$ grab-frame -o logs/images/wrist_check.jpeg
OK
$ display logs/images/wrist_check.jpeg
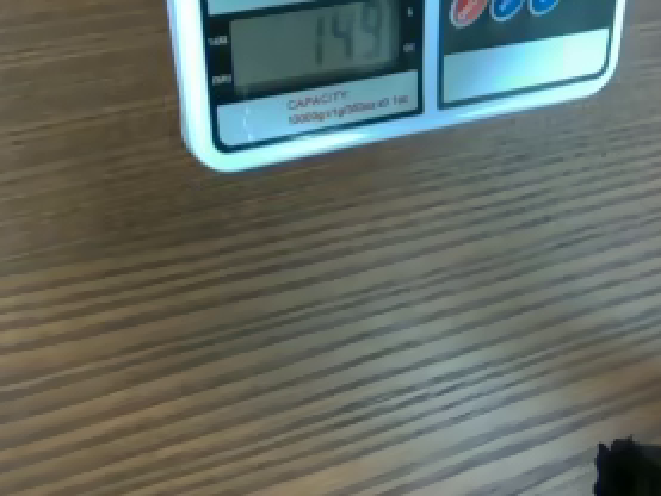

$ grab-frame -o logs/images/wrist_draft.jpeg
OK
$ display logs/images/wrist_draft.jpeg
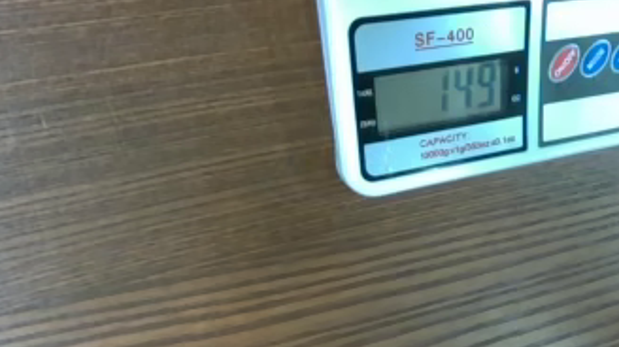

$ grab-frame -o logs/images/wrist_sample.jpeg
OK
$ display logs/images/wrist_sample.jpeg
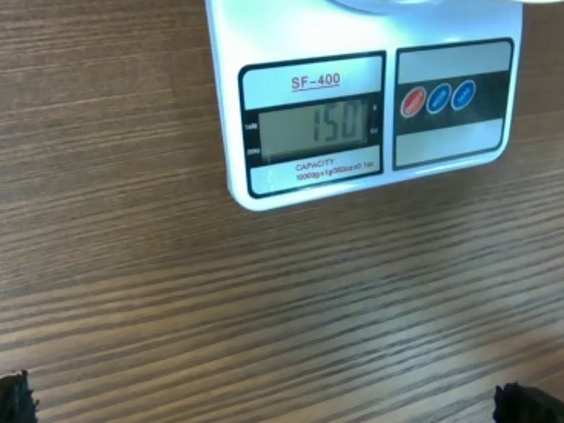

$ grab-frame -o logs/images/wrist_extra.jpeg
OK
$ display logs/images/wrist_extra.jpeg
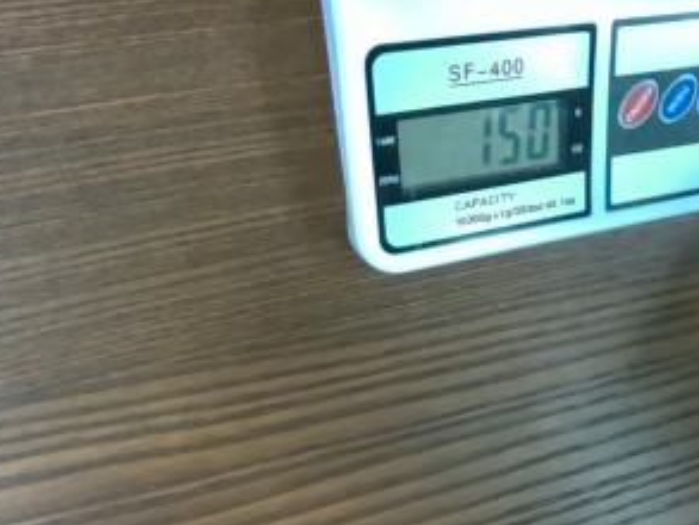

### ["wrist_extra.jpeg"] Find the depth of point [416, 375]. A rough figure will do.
241 millimeters.

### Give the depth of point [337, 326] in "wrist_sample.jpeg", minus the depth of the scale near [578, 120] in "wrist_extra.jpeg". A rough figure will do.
45 millimeters.

